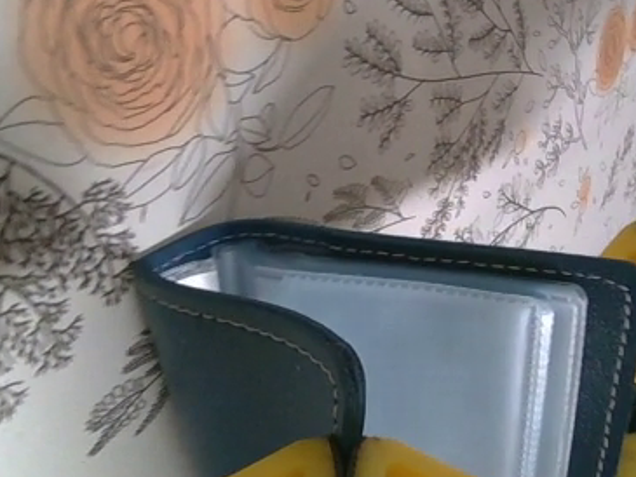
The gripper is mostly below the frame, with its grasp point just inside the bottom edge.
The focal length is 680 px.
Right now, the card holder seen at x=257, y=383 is 1.1 inches from the gripper tips.
